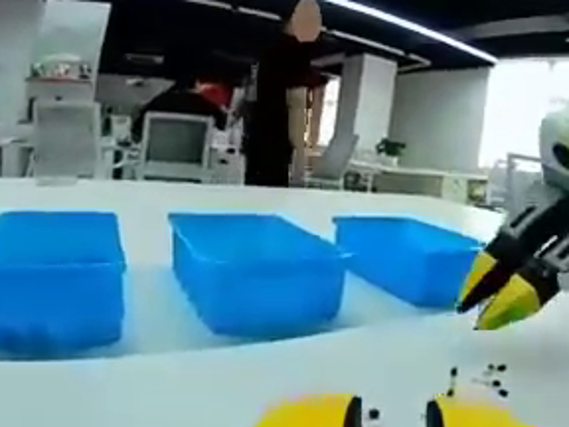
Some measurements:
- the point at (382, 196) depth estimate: 47.9 inches
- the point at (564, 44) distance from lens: 150.2 inches
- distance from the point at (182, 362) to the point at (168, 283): 5.6 inches
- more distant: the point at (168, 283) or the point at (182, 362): the point at (168, 283)
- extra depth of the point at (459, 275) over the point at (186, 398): 6.5 inches
